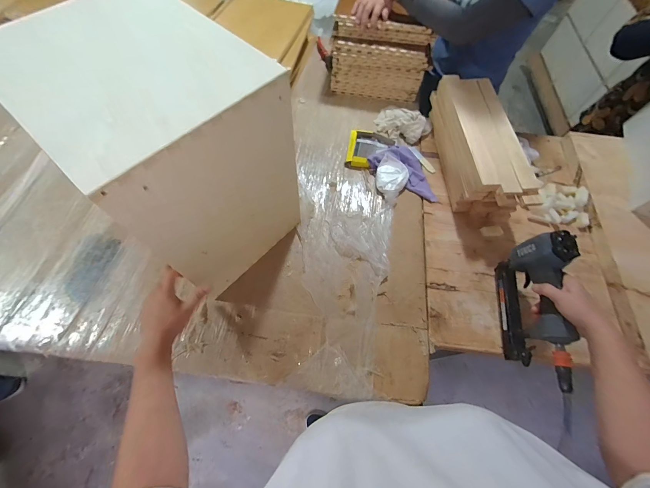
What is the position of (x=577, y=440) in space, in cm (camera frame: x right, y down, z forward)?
(39.6, 30.8, 44.4)

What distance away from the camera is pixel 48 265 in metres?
0.643

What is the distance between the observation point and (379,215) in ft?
2.369

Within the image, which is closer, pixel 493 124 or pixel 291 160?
pixel 291 160

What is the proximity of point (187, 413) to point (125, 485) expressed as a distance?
3.172 ft

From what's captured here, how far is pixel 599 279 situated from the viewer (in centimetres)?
66.3

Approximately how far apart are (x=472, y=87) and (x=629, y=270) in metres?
0.571

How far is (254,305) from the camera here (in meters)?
0.621

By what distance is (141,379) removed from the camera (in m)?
0.395

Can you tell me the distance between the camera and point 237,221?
501 millimetres

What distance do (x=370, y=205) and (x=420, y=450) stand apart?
56.0 cm

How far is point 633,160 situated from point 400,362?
91.0 cm

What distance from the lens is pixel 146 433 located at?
0.354 m

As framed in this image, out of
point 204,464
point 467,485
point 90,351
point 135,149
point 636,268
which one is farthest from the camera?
point 204,464

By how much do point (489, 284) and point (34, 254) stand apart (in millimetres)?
1052

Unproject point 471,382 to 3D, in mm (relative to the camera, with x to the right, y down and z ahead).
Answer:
(659, 623, 1272)

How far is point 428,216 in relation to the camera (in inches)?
28.91

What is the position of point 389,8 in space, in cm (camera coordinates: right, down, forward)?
(17.7, -64.6, 77.6)

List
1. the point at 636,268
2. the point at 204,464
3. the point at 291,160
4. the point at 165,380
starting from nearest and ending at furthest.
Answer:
the point at 165,380 < the point at 291,160 < the point at 636,268 < the point at 204,464

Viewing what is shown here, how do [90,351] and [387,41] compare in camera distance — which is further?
[387,41]

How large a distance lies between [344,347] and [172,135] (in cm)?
48.0

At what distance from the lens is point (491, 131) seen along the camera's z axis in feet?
2.198

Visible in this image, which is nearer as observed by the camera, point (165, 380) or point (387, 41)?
point (165, 380)
